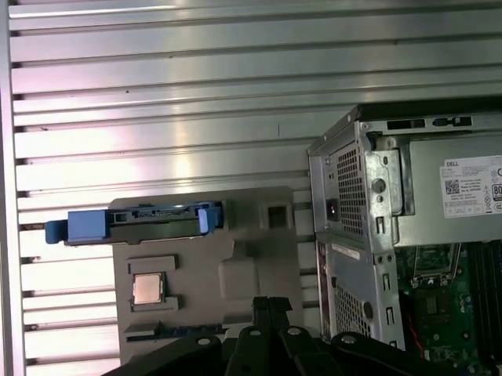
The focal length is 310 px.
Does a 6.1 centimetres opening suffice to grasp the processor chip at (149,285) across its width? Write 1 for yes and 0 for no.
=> 1
